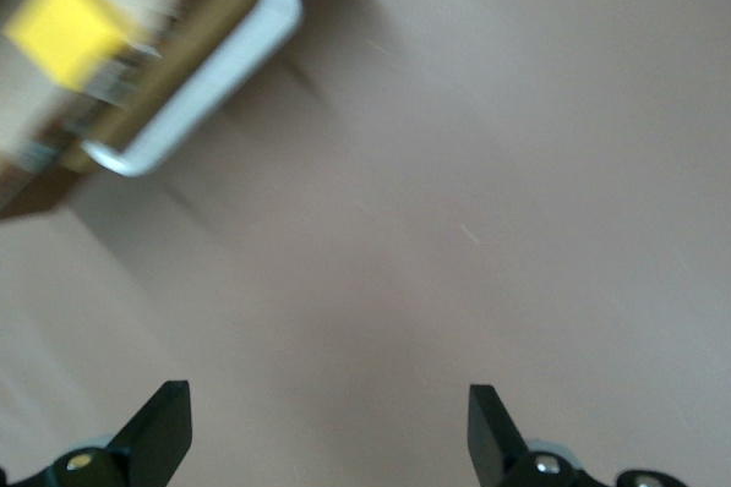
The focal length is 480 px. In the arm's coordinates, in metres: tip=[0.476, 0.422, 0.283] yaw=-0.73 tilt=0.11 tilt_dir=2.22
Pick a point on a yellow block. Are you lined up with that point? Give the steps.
Yellow block: pixel (66, 28)
Going straight down, the gripper lands at: (384, 257)
Error right in the image ≈ -0.181 m
Error up in the image ≈ 0.167 m
Image right, in the arm's axes = (cos(yaw), sin(yaw)) = (cos(-0.73), sin(-0.73)) = (0.745, -0.667)
Image up, in the arm's axes = (-sin(yaw), cos(yaw)) = (0.667, 0.745)
Move = error right × image right + error up × image up = -0.181 × (0.745, -0.667) + 0.167 × (0.667, 0.745) = (-0.023, 0.245) m
Goal = tip + move = (0.476, 0.422) + (-0.023, 0.245) = (0.453, 0.667) m
Distance to move = √((-0.023)² + 0.245²) = 0.246 m
Lined up (within 0.02 m)? 0.246 ≥ 0.02, so no
